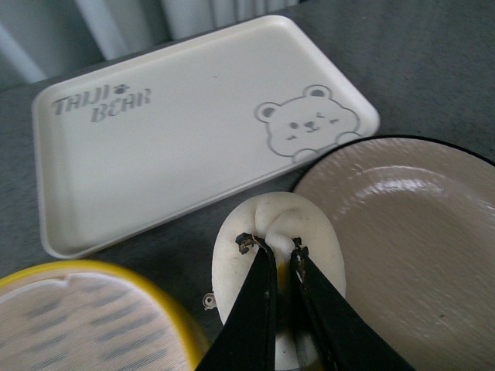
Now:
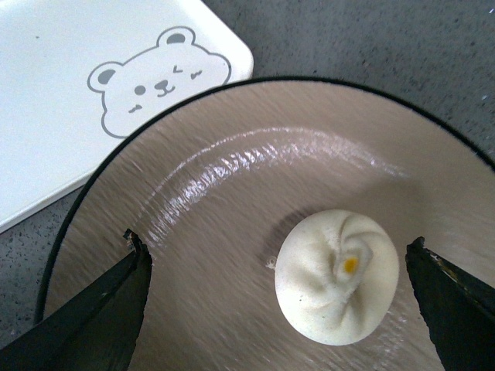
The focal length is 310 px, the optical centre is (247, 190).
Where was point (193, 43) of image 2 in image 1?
[330, 98]
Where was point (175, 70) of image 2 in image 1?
[318, 116]
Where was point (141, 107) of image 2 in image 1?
[295, 137]
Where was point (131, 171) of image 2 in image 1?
[320, 179]
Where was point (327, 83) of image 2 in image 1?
[444, 145]
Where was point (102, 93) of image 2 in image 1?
[266, 123]
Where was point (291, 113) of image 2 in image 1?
[418, 159]
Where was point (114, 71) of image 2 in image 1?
[273, 109]
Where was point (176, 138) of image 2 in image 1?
[346, 163]
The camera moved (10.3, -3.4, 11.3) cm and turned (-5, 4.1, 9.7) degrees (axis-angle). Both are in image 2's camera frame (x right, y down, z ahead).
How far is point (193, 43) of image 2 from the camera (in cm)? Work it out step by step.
Match in image 1: (330, 98)
Lens distortion: small
Corrected for the turn = (330, 98) rotated by (5, -4.1, -9.7) degrees = (290, 58)
Parallax in x = 290 − 193 = 97 px
Pixels from centre = 290 − 247 = 43 px
Depth = (focal length × move right − pixels from centre × move ahead) ÷ parallax = (310 × 10.3 − 43 × 11.3) ÷ 97 = (3193 − 485.9) ÷ 97 = 2707.1 ÷ 97 = 27.9 cm
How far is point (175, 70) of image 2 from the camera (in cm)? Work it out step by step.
Match in image 1: (318, 116)
Lens distortion: small
Corrected for the turn = (318, 116) rotated by (5, -4.1, -9.7) degrees = (281, 79)
Parallax in x = 281 − 175 = 106 px
Pixels from centre = 281 − 247 = 34 px
Depth = (focal length × move right − pixels from centre × move ahead) ÷ parallax = (310 × 10.3 − 34 × 11.3) ÷ 106 = (3193 − 384.2) ÷ 106 = 2808.8 ÷ 106 = 26.5 cm
